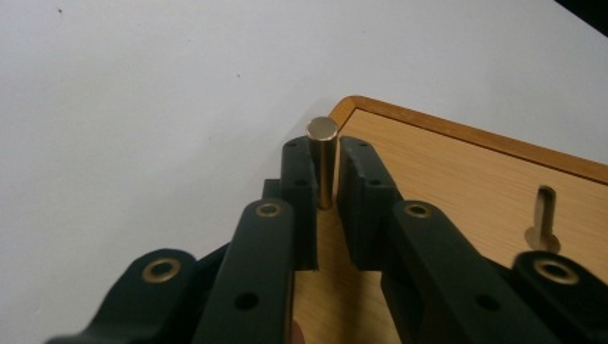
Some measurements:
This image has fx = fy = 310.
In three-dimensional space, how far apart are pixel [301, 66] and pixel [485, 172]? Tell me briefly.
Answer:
Looks like 0.106 meters.
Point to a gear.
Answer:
The camera can't see the gear from here.
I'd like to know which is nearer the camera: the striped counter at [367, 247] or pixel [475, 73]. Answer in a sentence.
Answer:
No striped counter in view, so I can't say.
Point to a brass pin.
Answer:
[323, 161]
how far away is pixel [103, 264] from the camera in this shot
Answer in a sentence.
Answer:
It's about 0.106 meters away.
